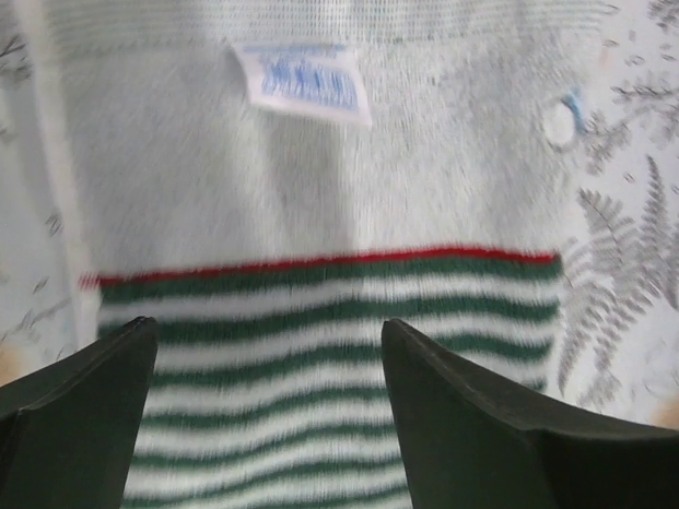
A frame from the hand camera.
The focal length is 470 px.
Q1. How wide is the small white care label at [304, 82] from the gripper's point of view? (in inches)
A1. Approx. 0.9 in.

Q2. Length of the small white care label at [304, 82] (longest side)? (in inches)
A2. Approx. 1.7 in.

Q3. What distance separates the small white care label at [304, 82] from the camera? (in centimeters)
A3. Approx. 16.9 cm.

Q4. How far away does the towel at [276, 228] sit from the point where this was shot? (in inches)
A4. Approx. 7.1 in.

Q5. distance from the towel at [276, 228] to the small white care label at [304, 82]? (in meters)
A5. Approx. 0.054 m.

